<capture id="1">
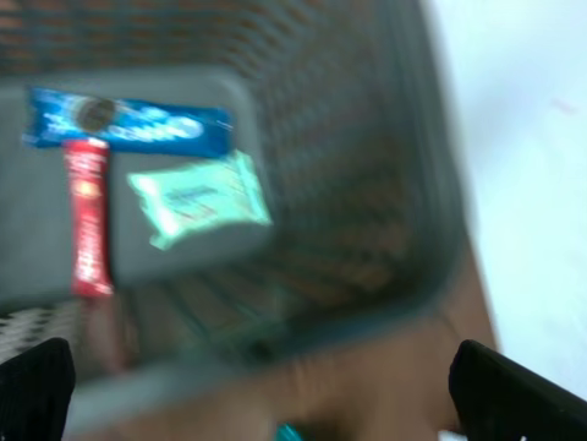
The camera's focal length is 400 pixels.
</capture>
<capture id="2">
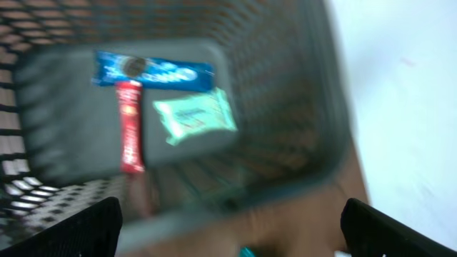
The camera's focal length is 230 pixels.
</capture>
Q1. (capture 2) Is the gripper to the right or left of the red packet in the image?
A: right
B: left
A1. A: right

